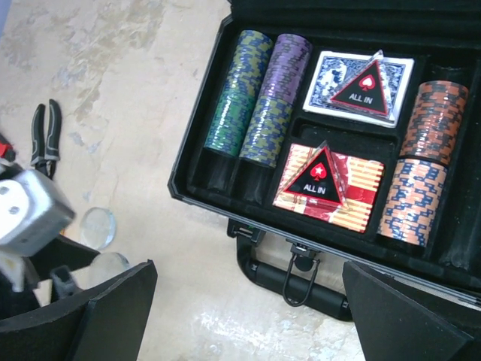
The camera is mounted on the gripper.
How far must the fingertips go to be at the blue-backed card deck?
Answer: 25.1 centimetres.
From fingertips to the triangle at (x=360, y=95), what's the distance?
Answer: 22.4 centimetres.
